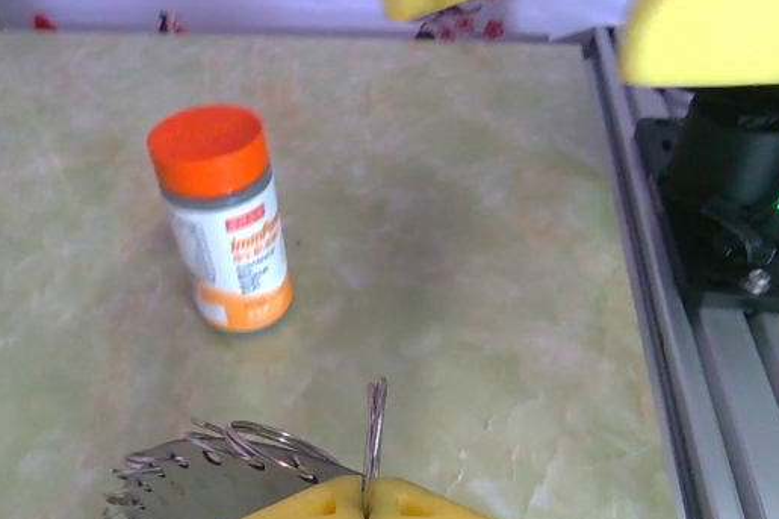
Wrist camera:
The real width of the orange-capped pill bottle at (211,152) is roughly 1.9 in.
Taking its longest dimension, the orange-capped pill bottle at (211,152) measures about 4.5 in.
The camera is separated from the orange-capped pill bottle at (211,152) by 9.8 in.
